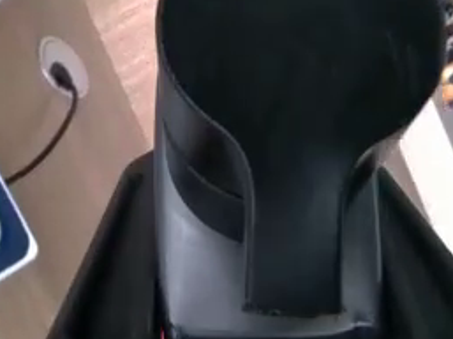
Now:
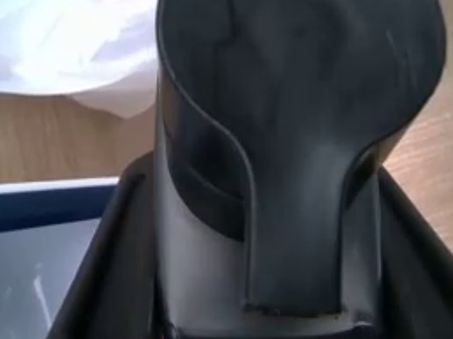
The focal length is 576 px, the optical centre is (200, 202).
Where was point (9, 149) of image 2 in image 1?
out of view
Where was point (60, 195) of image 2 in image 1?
out of view
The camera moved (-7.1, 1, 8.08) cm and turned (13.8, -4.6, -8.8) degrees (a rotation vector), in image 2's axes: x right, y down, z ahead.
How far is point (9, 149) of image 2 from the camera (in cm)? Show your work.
In image 1: out of view, so can't triangulate
Depth ~ 26.0 cm
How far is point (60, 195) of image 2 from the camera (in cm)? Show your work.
In image 1: out of view, so can't triangulate
Depth ~ 18.5 cm
